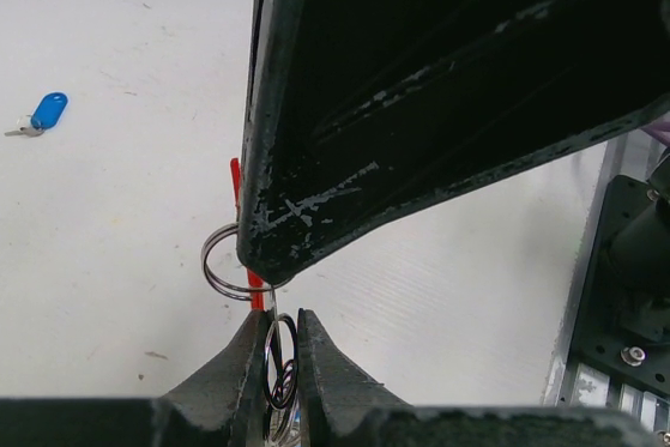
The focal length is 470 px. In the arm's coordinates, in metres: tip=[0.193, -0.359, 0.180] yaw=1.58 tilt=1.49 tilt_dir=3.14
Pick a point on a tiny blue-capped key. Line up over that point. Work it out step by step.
Tiny blue-capped key: pixel (44, 118)
Spot straight below the gripper: (287, 320)
Error right in the picture ≈ -0.205 m
Error up in the picture ≈ 0.266 m
Picture right, in the arm's axes = (cos(yaw), sin(yaw)) = (cos(1.58), sin(1.58)) = (-0.009, 1.000)
Picture up, in the arm's axes = (-sin(yaw), cos(yaw)) = (-1.000, -0.009)
Move = error right · picture right + error up · picture up = -0.205 · (-0.009, 1.000) + 0.266 · (-1.000, -0.009) = (-0.264, -0.207) m
Target = tip + move = (0.193, -0.359) + (-0.264, -0.207) = (-0.071, -0.566) m
Length of the move = √((-0.264)² + (-0.207)²) = 0.335 m
Already lined up (within 0.02 m)? 0.335 ≥ 0.02, so no
